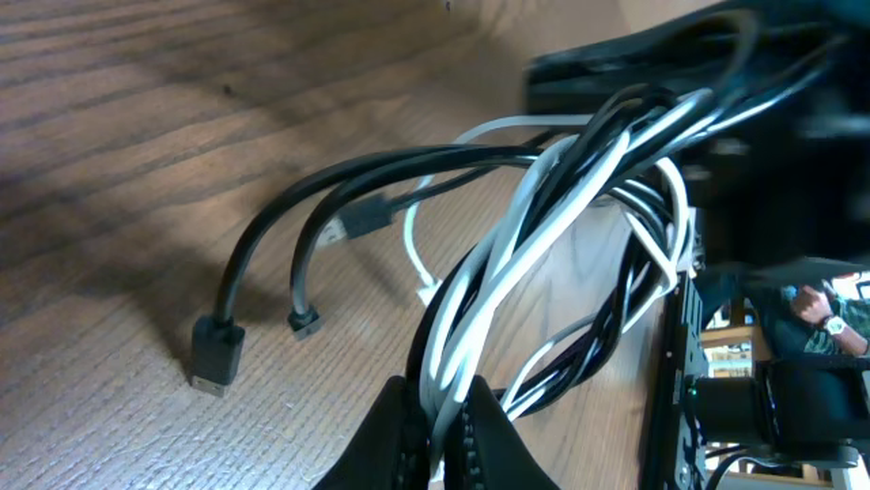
<question>Distance of the small black plug at (219, 338) from the lens?</question>
<answer>approximately 0.156 metres</answer>
<question>Tell me the width of the small black plug at (219, 338) in the real world.</question>
<answer>approximately 0.016 metres</answer>
<question>The small black plug at (219, 338) length?</question>
<answer>approximately 0.027 metres</answer>
